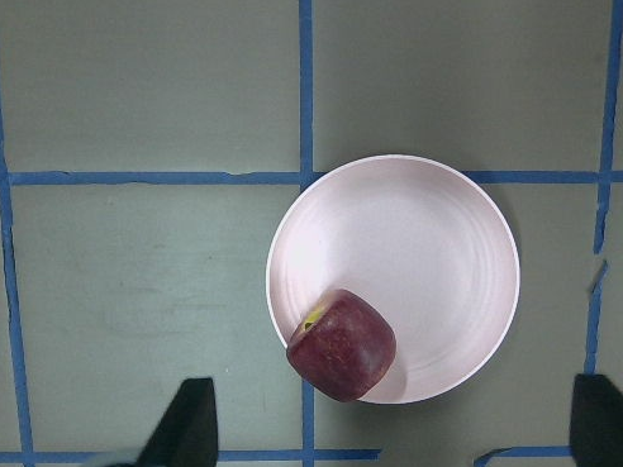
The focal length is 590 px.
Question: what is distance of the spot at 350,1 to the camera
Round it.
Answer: I'd estimate 18 in.

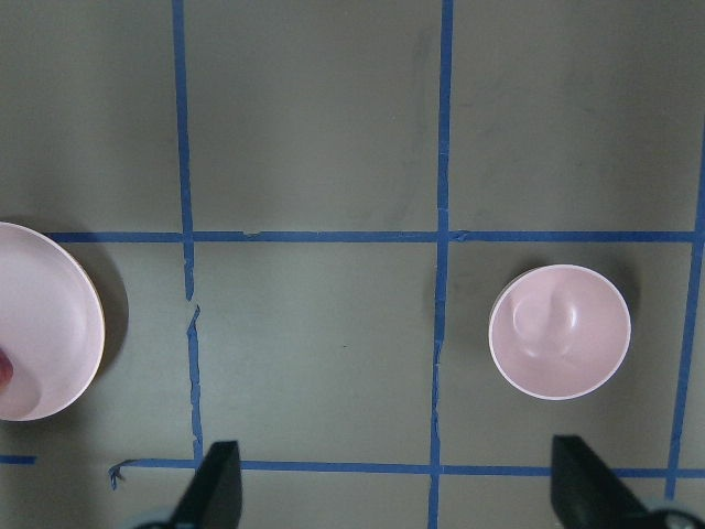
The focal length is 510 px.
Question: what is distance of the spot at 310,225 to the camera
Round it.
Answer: I'd estimate 19 in.

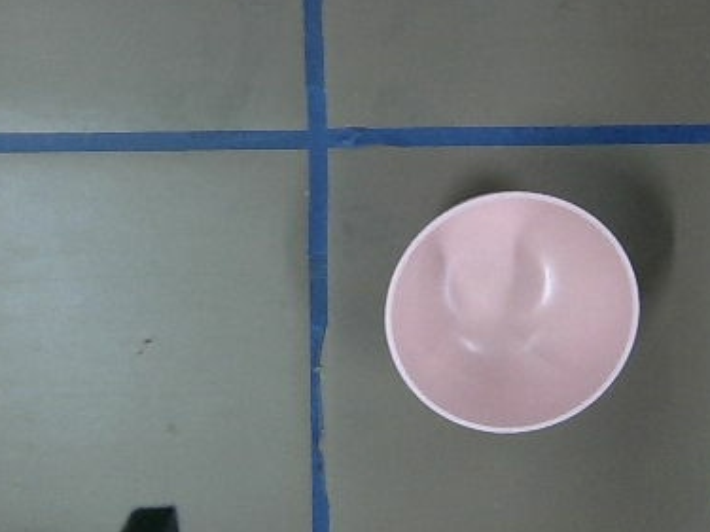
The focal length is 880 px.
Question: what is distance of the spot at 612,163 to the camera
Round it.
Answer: I'd estimate 18 in.

